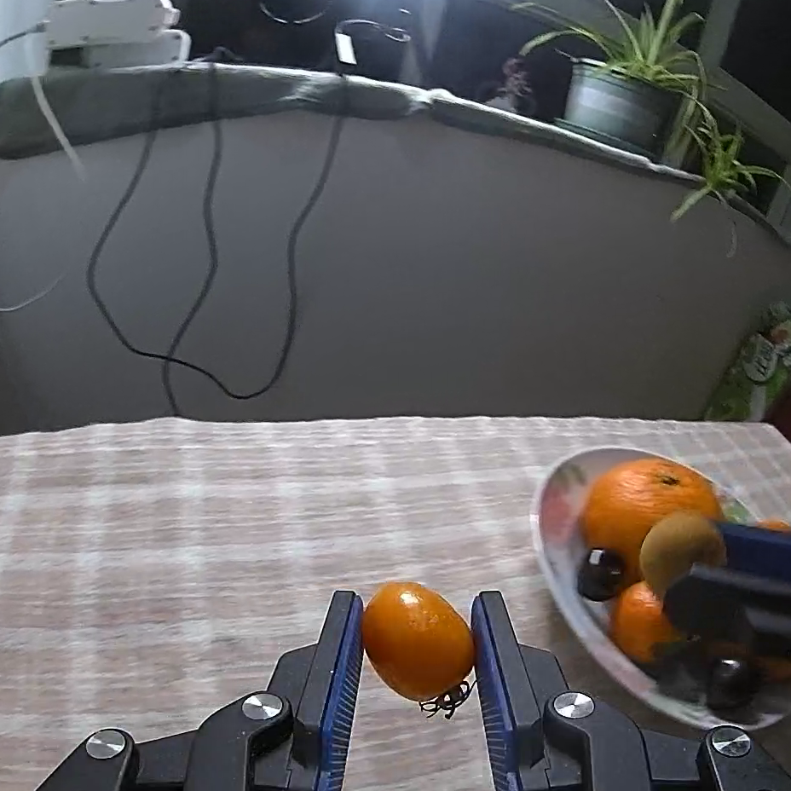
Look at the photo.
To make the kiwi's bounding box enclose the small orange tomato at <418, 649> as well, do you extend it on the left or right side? left
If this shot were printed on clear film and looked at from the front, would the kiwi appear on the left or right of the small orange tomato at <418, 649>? right
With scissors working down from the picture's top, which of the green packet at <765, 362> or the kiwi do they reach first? the green packet
